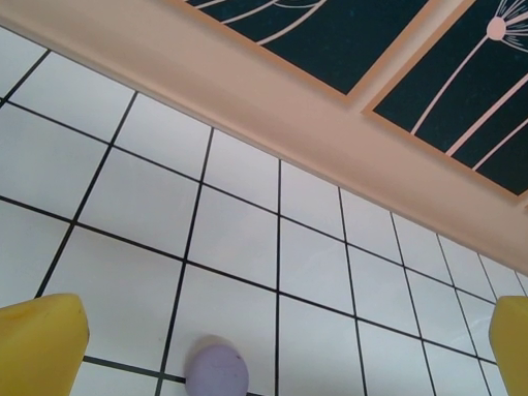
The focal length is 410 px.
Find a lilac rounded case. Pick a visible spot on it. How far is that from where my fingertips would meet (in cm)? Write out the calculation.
Where the fingertips would meet: pixel (289, 314), depth ~ 9.4 cm
Lilac rounded case: pixel (215, 376), depth ~ 30.0 cm
Forward = object depth - fingertip depth = 30.0 - 9.4 = 20.6 cm
Right of the fingertips ~ -5.1 cm
Down from the fingertips ~ 12.2 cm
Straight-line distance = sqrt(forward**2 + right**2 + down**2) = sqrt(20.6**2 + (-5.1)**2 + 12.2**2) = 24.5 cm
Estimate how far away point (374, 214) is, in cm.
59.8
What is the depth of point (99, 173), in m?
0.382
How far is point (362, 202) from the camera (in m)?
0.598
